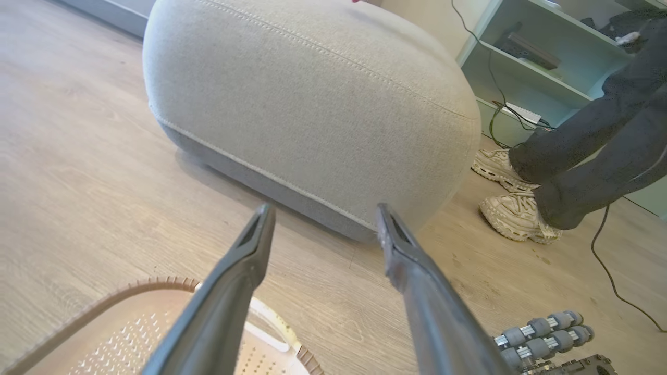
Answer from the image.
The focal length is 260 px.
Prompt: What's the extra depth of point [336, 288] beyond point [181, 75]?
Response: approximately 6.4 cm

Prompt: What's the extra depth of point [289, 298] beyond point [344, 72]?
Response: approximately 8.0 cm

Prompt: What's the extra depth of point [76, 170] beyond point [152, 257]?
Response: approximately 6.1 cm

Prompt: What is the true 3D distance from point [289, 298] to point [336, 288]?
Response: approximately 8.9 cm

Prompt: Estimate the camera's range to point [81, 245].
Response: approximately 36.8 cm

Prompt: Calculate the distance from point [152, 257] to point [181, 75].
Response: approximately 28.9 cm

